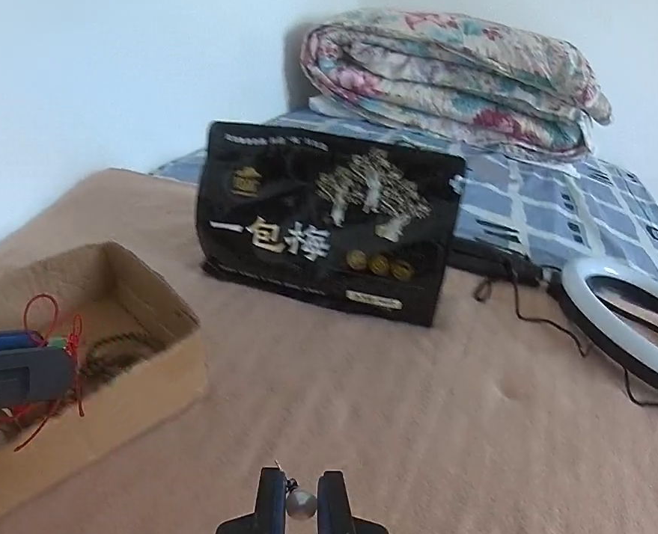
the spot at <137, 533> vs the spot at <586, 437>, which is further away spot at <586, 437>
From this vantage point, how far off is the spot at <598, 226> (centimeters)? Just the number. 74.6
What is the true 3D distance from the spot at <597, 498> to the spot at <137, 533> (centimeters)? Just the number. 31.3
